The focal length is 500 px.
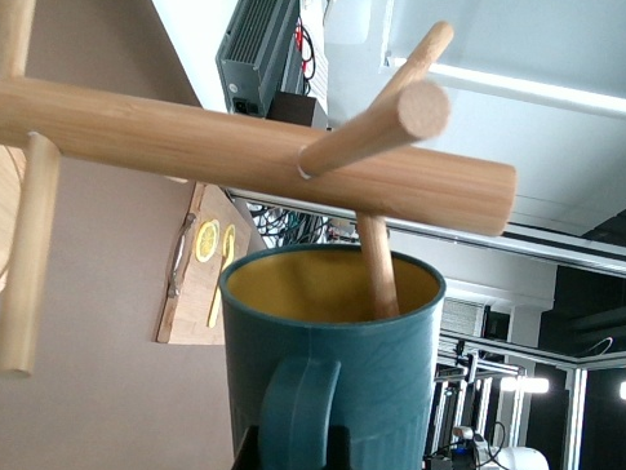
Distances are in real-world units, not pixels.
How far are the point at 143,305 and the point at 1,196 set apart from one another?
0.290m

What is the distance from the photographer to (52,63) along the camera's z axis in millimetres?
375

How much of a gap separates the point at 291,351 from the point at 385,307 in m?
0.046

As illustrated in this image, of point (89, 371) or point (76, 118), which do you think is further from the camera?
point (89, 371)

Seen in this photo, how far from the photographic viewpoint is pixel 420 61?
19.6cm

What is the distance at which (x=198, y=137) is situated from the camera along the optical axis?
6.35 inches

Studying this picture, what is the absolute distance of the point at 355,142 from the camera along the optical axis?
10.9cm

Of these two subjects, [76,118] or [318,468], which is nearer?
[318,468]

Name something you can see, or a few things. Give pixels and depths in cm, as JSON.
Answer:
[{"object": "rack", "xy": [209, 137], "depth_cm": 16.1}, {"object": "cup", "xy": [331, 363], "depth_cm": 13.9}]

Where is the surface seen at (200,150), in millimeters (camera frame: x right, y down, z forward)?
(-36, -27, 162)

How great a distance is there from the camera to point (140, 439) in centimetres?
66.4

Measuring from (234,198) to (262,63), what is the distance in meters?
0.234

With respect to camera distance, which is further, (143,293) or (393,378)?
(143,293)

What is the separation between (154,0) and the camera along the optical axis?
503mm

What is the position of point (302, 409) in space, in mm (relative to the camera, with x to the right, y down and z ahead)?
(-3, 46, 128)

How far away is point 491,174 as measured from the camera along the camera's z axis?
0.501ft

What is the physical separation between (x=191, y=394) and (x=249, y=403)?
30.34 inches

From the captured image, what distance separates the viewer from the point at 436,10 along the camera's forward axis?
2884 mm
